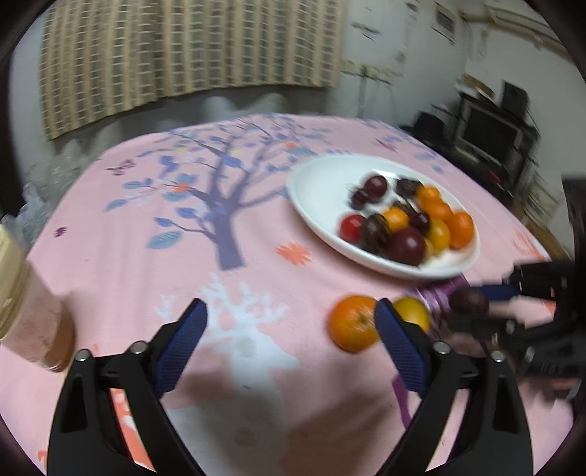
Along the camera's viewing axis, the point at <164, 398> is 4.2 in out.
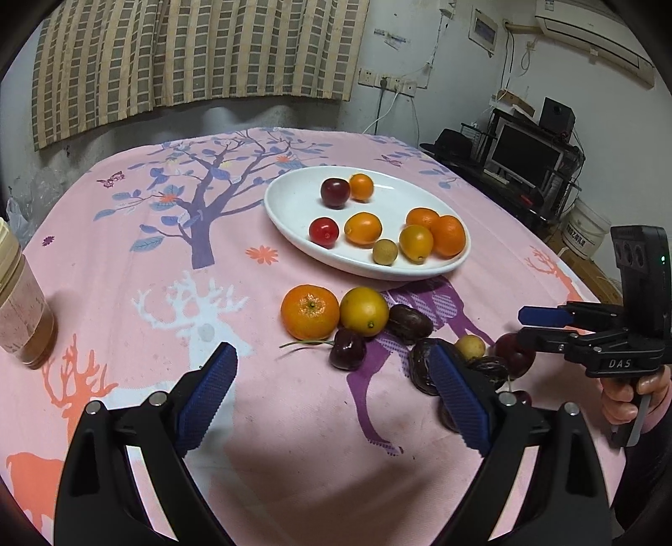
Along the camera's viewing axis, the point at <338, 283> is 9.2 in out.
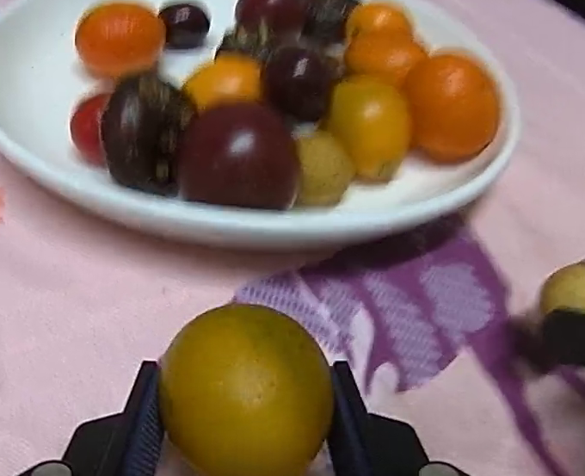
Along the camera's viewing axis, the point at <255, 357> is 3.7 in out.
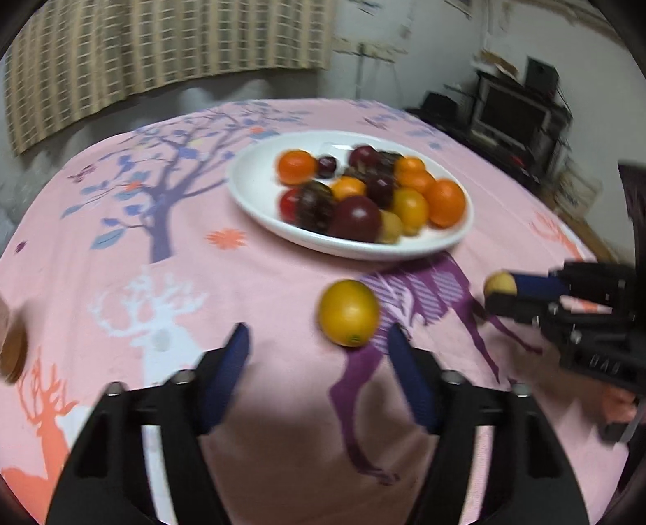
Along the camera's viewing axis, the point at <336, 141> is 13.0 in out.
